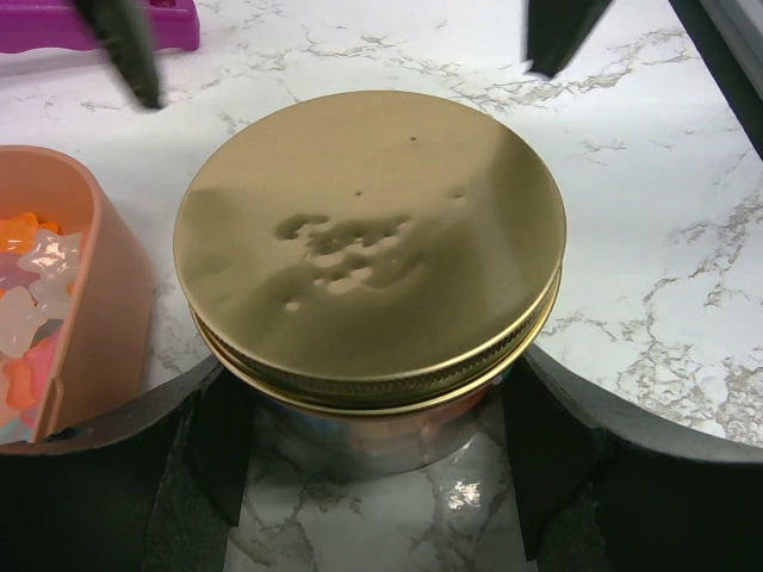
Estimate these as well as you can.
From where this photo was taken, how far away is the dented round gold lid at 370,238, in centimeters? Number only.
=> 9.4
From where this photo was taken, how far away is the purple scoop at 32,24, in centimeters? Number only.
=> 21.6
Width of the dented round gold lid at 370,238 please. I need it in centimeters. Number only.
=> 7.8
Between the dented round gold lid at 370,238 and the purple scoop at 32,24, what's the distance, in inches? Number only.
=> 9.1
